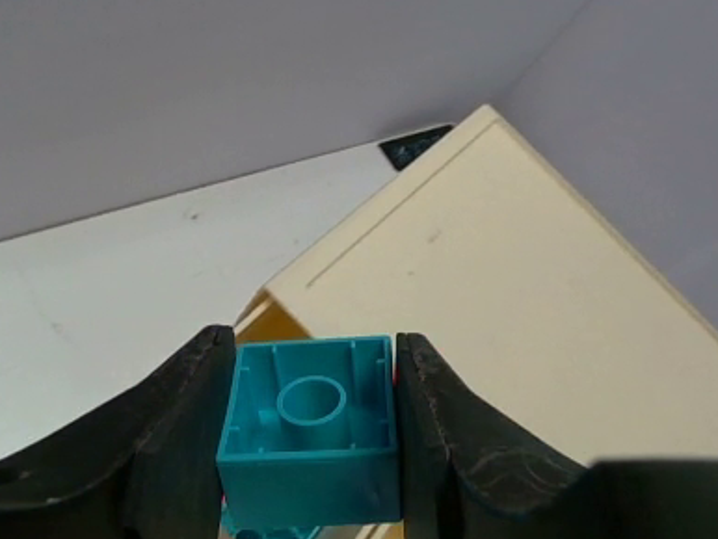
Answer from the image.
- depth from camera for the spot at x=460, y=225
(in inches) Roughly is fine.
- 12 inches.
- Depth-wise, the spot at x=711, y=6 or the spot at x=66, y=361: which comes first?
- The spot at x=66, y=361.
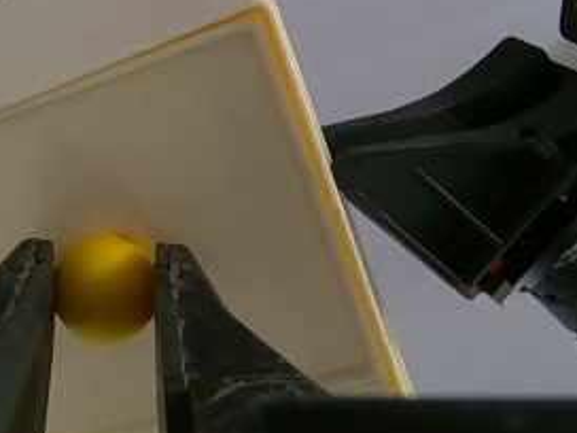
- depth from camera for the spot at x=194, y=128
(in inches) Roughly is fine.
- 5 inches.
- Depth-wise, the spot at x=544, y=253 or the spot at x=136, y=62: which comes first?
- The spot at x=136, y=62.
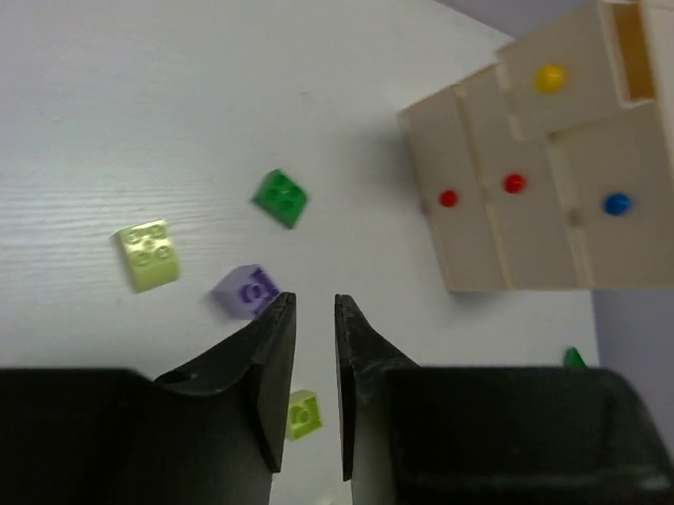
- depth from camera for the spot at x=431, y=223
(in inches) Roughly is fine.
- 20 inches.
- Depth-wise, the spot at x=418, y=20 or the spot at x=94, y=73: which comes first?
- The spot at x=94, y=73.
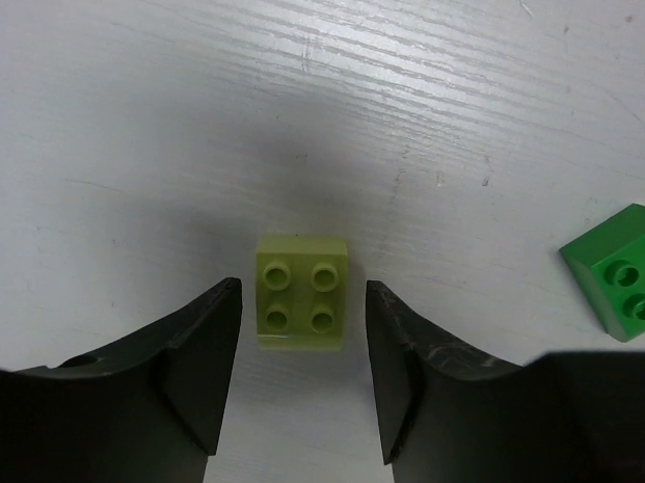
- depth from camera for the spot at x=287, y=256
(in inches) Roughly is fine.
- 5 inches.
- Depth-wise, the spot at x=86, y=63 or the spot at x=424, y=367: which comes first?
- The spot at x=424, y=367.
